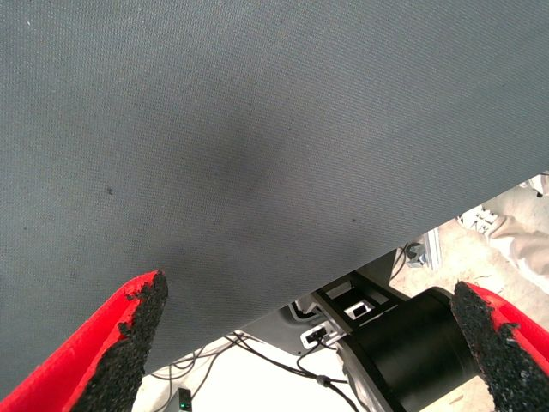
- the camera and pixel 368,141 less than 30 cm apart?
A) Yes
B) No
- A) Yes
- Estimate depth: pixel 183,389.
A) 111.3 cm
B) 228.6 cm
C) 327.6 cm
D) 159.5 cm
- A) 111.3 cm
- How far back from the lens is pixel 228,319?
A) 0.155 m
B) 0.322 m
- A) 0.155 m
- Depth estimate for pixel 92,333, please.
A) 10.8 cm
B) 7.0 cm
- B) 7.0 cm
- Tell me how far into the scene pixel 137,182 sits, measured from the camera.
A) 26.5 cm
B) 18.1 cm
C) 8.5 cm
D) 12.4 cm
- D) 12.4 cm
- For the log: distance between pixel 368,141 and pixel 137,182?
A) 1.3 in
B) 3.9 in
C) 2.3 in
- B) 3.9 in
